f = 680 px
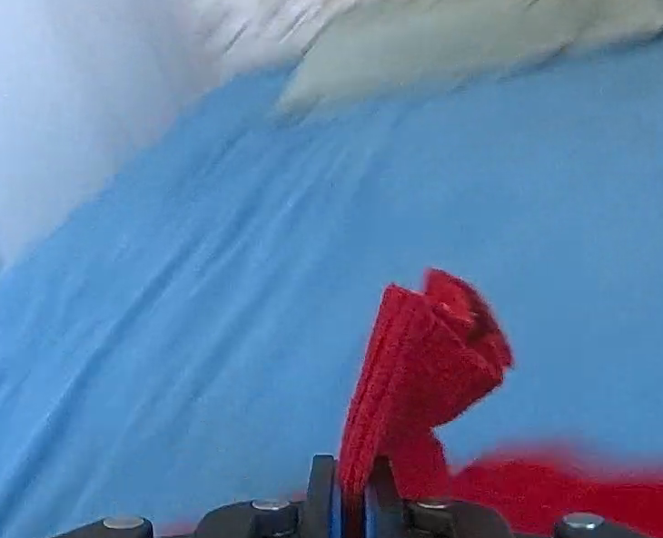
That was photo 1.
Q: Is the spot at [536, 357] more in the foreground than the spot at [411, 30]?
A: Yes
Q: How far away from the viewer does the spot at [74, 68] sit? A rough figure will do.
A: Roughly 1317 mm
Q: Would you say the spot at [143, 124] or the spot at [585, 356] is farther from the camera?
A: The spot at [143, 124]
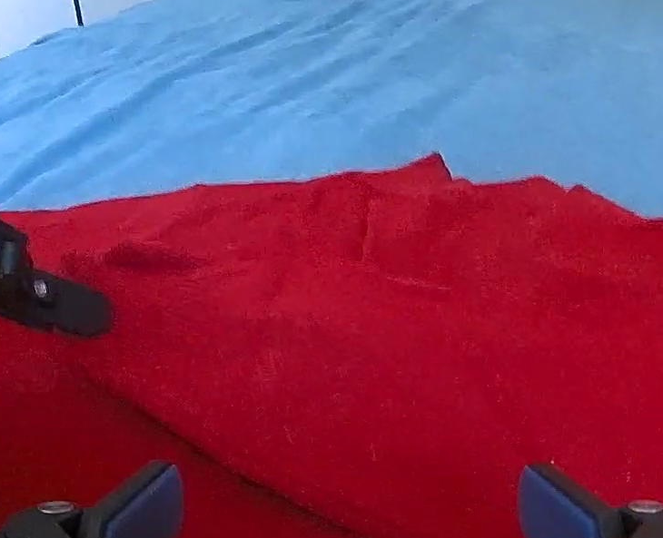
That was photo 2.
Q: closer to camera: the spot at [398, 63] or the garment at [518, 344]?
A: The garment at [518, 344]
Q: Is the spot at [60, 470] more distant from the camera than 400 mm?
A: No
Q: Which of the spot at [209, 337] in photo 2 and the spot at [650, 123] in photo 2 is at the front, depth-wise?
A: The spot at [209, 337] in photo 2
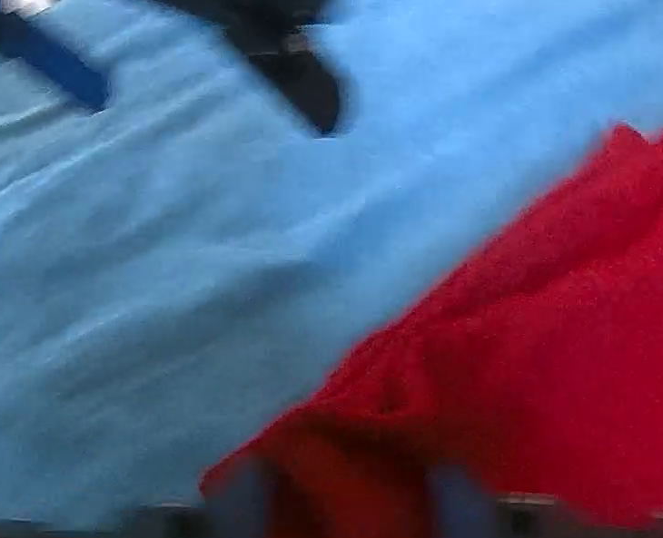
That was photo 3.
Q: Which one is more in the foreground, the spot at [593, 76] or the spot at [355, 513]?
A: The spot at [355, 513]
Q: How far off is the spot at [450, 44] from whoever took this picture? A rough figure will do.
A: Roughly 312 mm
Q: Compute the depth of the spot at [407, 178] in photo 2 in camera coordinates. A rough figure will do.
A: Roughly 324 mm
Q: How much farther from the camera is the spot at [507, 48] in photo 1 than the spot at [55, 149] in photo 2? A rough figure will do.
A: 477 mm
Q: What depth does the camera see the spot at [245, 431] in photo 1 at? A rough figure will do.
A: Roughly 393 mm
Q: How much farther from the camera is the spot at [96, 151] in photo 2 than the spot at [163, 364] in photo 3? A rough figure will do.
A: 234 mm
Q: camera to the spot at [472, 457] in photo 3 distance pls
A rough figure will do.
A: Roughly 133 mm
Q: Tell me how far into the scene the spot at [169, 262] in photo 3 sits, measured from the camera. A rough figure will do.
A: Roughly 205 mm
